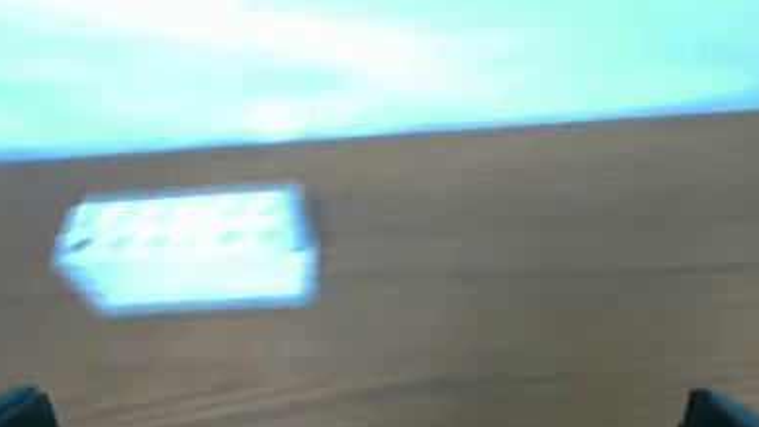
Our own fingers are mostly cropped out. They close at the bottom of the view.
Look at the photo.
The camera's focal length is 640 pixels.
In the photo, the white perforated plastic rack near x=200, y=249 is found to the left of the gripper.
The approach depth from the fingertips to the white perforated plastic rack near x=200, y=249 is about 0.313 m.
